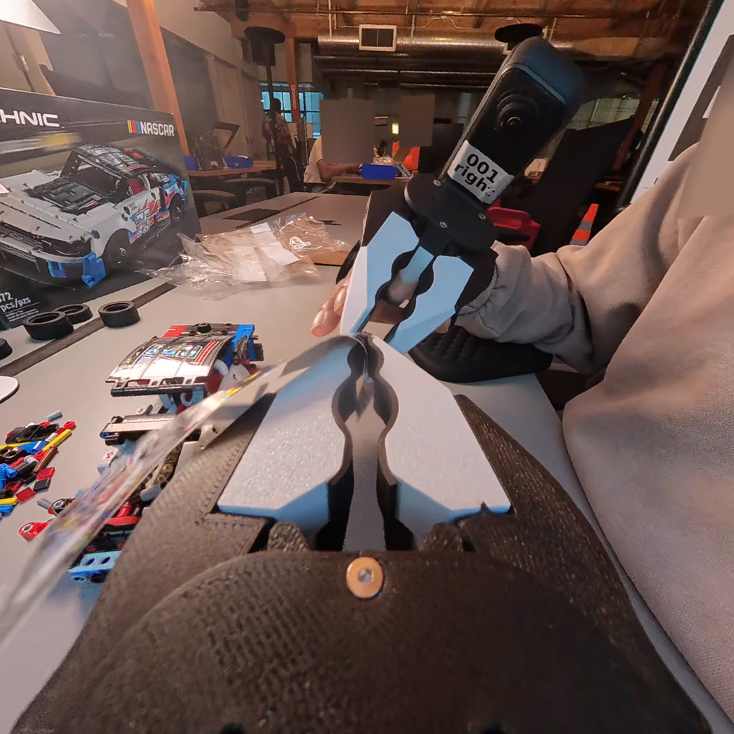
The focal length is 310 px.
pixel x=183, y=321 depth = 45.3 cm.
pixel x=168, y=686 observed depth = 4.0 cm.
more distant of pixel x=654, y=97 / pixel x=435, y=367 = Pixel x=654, y=97.
